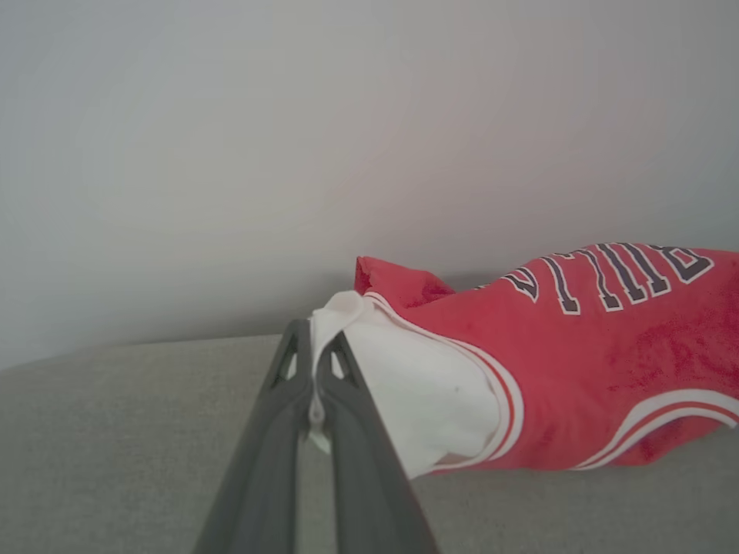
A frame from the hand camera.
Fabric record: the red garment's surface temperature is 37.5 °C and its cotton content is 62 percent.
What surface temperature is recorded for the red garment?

37.5 °C

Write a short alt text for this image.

A gripper pinches the edge of a crumpled red and white jersey on a grey surface.

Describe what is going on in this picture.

A dark two-fingered gripper is reaching in from the bottom and pinching a bit of white fabric on a red and white jersey. The jersey lies crumpled on a grey surface and runs off the right side of the view. Behind it is a plain, pale wall.

From this vantage point, how far off is the pale wall near x=214, y=153? Roughly is fine. Spell it out.

Twenty-four centimetres.

Please tell me the depth of the point near x=59, y=447 as seen from the camera. Roughly is fine. Spell it out.

Twenty centimetres.

what is distance of the spot at pixel x=344, y=202 to the camera
Roughly is fine. Spell it out.

Twenty-nine centimetres.

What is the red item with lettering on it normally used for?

Being worn, often for sports

For this image, is the spot at pixel x=272, y=189 less than 10 centimetres away from the camera?

No.

